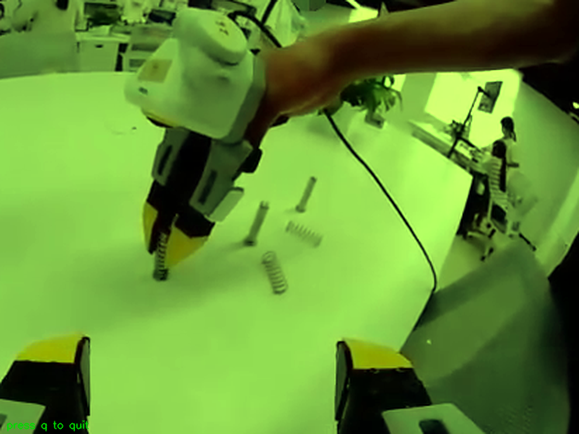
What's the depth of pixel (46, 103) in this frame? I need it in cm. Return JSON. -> {"estimate_cm": 49.6}
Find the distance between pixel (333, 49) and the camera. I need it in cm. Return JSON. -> {"estimate_cm": 20.1}
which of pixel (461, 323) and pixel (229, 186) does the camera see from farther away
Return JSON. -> {"estimate": "pixel (461, 323)"}
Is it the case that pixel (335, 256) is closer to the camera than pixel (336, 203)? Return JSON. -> {"estimate": true}
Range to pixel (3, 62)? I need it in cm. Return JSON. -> {"estimate_cm": 59.1}
